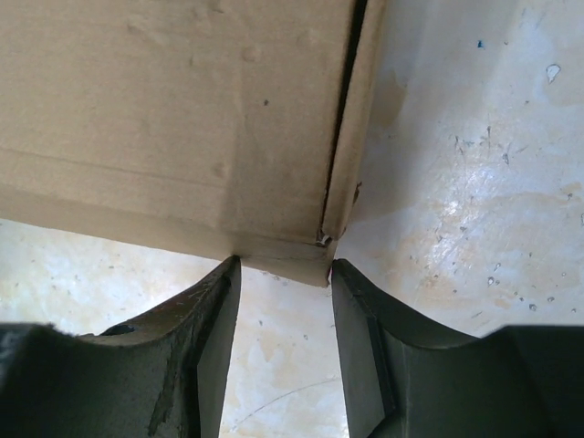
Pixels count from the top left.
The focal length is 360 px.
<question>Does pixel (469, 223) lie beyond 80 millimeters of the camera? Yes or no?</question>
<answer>yes</answer>
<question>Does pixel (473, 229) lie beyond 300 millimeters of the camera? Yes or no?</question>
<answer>no</answer>
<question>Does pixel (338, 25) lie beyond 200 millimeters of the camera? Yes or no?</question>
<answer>no</answer>
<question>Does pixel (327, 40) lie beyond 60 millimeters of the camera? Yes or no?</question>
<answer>yes</answer>
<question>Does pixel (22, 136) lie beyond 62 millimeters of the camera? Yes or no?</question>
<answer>yes</answer>
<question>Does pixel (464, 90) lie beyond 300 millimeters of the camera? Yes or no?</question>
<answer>no</answer>
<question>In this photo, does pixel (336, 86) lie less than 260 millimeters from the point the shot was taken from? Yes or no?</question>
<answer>yes</answer>
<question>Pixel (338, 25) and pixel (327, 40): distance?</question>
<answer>about 6 millimeters</answer>
